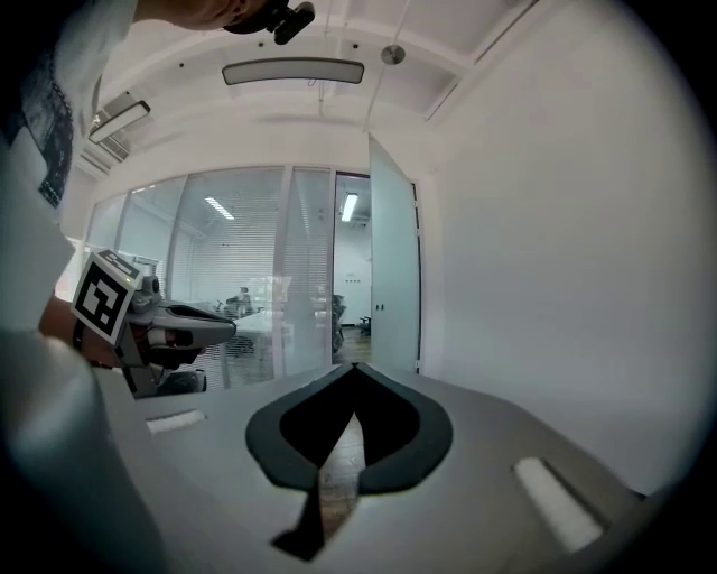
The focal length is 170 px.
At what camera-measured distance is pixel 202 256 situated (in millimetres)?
1122

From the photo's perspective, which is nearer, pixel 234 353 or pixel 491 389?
pixel 491 389

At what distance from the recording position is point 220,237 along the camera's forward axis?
1167mm

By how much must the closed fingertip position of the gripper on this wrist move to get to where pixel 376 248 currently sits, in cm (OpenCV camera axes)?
(12.0, -24.0, 84.9)

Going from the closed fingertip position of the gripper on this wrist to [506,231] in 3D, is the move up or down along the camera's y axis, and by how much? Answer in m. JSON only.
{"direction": "up", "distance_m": 0.394}

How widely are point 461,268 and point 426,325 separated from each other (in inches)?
24.05

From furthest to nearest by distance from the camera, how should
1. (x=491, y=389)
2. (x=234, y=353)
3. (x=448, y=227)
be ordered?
(x=448, y=227), (x=234, y=353), (x=491, y=389)

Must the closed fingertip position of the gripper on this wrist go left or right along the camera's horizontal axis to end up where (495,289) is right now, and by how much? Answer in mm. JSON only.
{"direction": "right", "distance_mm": 1001}

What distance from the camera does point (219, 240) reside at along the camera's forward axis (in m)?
1.16

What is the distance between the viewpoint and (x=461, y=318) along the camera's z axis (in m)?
1.32

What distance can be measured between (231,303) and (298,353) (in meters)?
0.68

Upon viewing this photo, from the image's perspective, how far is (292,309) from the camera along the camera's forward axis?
1285mm

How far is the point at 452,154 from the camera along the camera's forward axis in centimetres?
134.7

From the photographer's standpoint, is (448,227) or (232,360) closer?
(232,360)

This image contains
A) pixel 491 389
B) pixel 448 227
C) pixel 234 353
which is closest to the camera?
pixel 491 389

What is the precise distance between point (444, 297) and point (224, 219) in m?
2.13

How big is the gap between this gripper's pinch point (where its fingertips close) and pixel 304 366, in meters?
1.40

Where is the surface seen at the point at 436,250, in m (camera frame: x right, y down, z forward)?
(0.784, -0.302, 1.580)

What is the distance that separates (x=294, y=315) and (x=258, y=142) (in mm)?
1709

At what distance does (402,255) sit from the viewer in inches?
50.67

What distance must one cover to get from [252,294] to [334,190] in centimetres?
112.8

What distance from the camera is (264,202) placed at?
4.161 ft

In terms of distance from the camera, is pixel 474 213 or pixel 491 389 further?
pixel 474 213

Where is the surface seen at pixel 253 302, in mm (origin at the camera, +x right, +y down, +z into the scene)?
(-816, 167, 1213)

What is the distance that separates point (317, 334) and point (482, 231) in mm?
1548

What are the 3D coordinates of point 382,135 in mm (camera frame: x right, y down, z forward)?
(285, -1641, 1551)

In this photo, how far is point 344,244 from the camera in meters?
1.43
